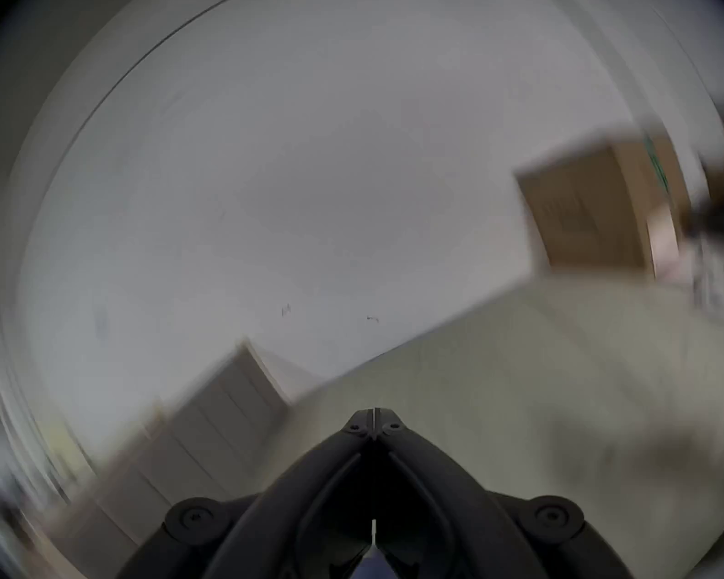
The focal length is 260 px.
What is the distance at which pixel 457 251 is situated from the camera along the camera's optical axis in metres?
1.106

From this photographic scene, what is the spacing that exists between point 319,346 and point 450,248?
0.748 m

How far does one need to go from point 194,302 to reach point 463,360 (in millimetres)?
1282

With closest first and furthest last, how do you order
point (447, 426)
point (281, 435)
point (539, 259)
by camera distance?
point (447, 426)
point (281, 435)
point (539, 259)

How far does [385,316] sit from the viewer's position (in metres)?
1.156

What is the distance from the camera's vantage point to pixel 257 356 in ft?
3.844

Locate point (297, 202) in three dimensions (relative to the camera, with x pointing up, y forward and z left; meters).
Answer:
(0.390, 1.103, 0.286)

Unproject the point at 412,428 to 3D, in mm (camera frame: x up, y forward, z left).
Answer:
(-347, 580, -125)

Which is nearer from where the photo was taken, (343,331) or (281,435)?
(281,435)

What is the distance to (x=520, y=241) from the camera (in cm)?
108.6

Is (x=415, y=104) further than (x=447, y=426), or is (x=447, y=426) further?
(x=415, y=104)

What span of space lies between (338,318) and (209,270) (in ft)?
2.278

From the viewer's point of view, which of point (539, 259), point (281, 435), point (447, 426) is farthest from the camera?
point (539, 259)

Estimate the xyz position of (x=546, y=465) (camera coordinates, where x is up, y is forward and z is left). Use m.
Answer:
(-0.279, 0.280, -0.295)

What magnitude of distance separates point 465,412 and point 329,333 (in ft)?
2.498

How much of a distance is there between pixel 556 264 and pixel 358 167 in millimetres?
1015

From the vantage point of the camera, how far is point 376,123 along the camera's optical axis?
103.7 centimetres

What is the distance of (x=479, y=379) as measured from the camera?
0.610 meters

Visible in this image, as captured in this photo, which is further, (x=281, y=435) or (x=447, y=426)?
(x=281, y=435)

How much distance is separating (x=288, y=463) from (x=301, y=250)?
85.4 centimetres

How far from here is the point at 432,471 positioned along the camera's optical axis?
0.060m

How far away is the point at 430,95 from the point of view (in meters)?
0.999

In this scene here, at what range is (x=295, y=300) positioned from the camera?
1.162 meters
